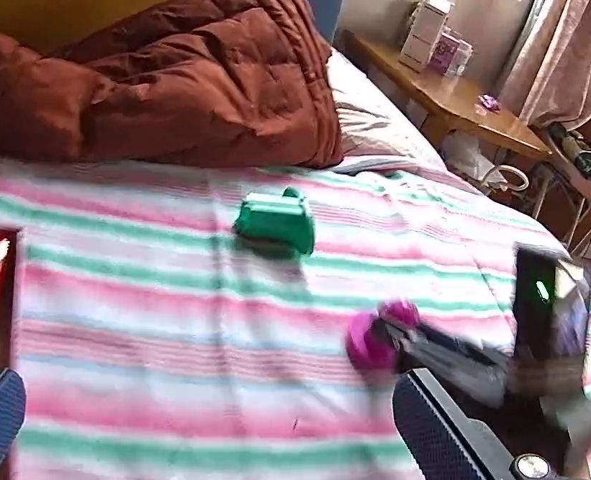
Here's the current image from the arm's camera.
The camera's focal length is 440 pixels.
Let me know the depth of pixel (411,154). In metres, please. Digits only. 0.651
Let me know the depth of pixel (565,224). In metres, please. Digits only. 1.845
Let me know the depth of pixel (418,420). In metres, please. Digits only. 0.102
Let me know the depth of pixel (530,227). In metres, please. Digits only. 0.687
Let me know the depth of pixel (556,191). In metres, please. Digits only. 1.700
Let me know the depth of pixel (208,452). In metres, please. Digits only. 0.228
